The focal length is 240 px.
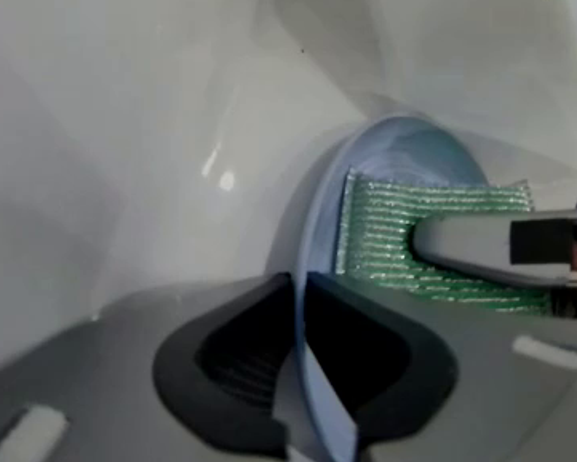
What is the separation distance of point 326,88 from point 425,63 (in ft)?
0.230

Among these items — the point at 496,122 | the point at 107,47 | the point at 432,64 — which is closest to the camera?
the point at 107,47

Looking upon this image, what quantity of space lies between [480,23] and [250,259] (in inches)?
7.11

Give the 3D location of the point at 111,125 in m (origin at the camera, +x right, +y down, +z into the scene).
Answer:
(-0.062, -0.032, 0.066)

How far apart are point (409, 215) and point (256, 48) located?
124mm

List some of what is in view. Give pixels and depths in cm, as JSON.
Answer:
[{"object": "scrubber", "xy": [381, 238], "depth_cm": 13.5}]

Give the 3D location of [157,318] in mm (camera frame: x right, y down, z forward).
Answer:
(-53, 39, 96)

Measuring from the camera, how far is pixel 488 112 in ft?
0.454

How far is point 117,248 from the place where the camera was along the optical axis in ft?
0.256

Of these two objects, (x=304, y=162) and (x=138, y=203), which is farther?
(x=304, y=162)

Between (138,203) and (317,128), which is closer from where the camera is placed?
(138,203)

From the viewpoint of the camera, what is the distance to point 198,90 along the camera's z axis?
82mm

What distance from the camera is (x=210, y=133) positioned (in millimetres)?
91

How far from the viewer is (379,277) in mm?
137

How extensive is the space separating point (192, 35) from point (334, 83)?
0.296ft

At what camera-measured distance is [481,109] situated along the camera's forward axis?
13.8 cm

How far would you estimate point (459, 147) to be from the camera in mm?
171

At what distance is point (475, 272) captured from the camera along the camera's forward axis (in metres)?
0.123
